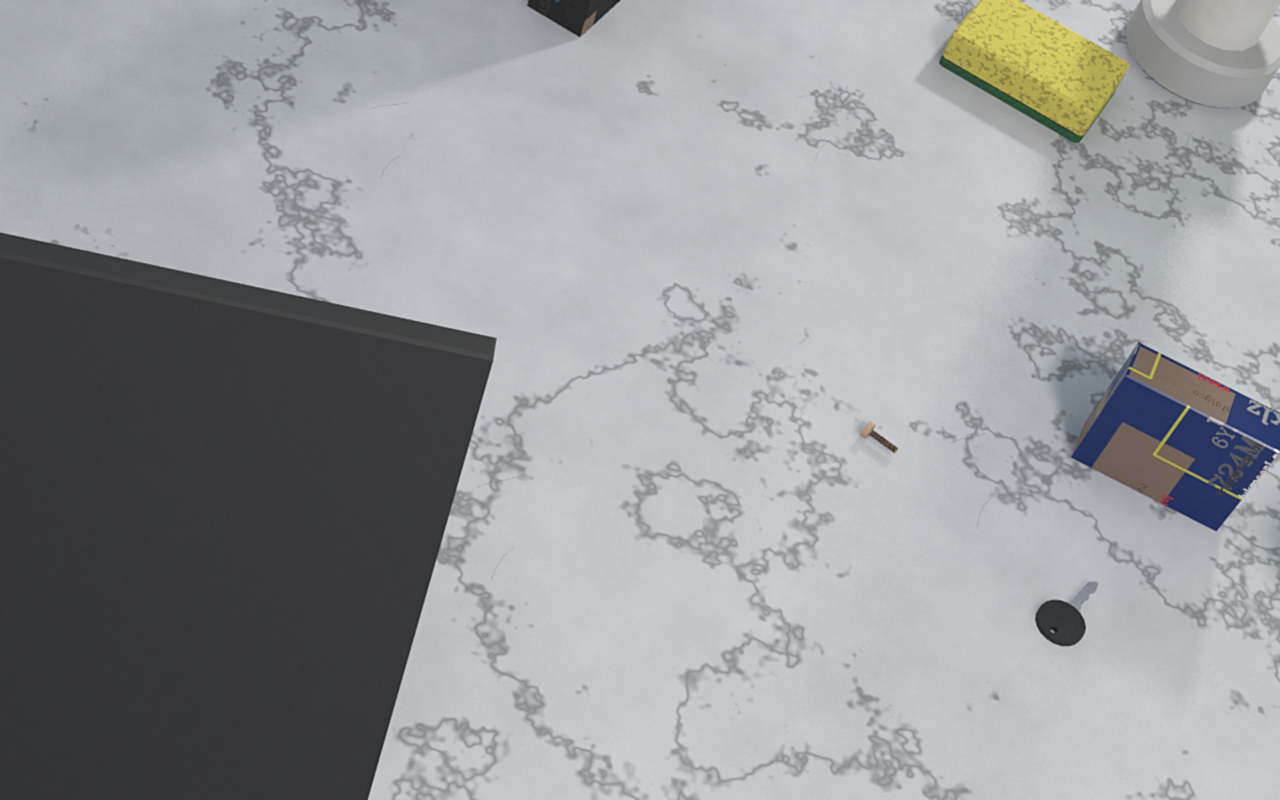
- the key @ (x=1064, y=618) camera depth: 103.3 cm
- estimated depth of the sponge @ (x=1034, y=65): 127.6 cm
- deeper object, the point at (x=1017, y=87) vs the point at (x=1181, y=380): the point at (x=1017, y=87)
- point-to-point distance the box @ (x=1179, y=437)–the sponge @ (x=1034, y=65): 31.6 cm
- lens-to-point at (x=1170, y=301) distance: 120.9 cm
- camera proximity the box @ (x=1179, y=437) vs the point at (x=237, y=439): the point at (x=237, y=439)
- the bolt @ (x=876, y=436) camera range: 107.7 cm
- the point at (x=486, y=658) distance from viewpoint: 93.9 cm
